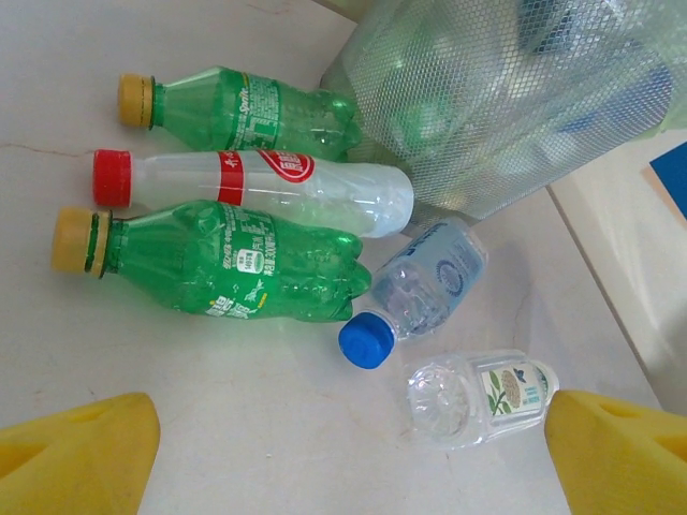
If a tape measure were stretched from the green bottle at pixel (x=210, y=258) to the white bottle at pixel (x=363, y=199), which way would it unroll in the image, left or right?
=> right
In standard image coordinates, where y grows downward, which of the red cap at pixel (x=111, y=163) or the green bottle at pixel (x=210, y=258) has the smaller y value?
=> the red cap
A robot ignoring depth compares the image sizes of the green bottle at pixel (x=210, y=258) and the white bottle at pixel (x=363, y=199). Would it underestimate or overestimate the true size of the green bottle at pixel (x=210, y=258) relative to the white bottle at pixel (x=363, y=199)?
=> overestimate
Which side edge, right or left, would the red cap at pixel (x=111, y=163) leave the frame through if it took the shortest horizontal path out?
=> left
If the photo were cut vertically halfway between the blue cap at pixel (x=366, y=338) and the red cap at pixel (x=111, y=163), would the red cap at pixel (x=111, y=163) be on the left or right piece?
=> left
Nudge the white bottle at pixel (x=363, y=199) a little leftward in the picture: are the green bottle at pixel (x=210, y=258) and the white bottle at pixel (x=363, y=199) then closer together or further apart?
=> closer together
